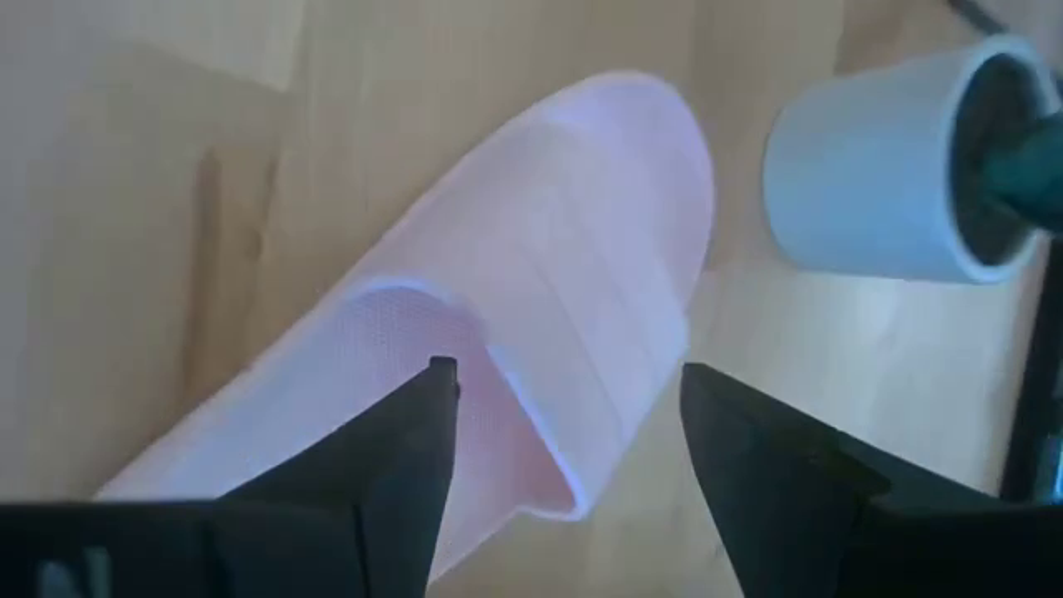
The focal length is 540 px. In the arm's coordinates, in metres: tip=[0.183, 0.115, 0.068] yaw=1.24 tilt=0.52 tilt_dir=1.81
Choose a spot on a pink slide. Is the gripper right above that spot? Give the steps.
Pink slide: pixel (525, 279)
Going straight down, the gripper lands at: (530, 364)
Offset right in the image ≈ 0.004 m
Offset up in the image ≈ 0.020 m
Image right, in the arm's axes = (cos(yaw), sin(yaw)) = (cos(1.24), sin(1.24)) = (0.325, 0.946)
Image up, in the arm's axes = (-sin(yaw), cos(yaw)) = (-0.946, 0.325)
Move = offset right × image right + offset up × image up = 0.004 × (0.325, 0.946) + 0.020 × (-0.946, 0.325) = (-0.018, 0.010) m
New position = tip + move = (0.183, 0.115) + (-0.018, 0.010) = (0.165, 0.125) m
Distance to move = √((-0.018)² + 0.010²) = 0.021 m
Lined up (within 0.02 m)? 0.021 ≥ 0.02, so no
